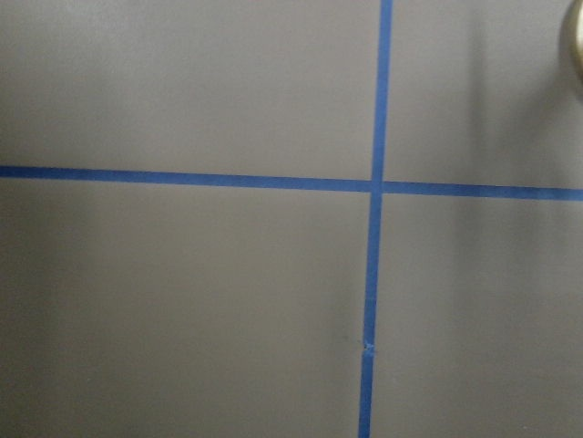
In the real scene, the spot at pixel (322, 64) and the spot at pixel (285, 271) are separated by one hundred seventy-three millimetres, point to point.
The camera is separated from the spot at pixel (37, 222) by three hundred fifty-seven millimetres.
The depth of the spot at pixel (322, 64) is three hundred forty-nine millimetres.
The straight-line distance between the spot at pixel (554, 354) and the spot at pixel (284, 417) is two hundred twenty-eight millimetres.
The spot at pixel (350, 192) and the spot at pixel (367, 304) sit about ninety-four millimetres from each other.
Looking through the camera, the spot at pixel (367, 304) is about three hundred fifty-one millimetres away.
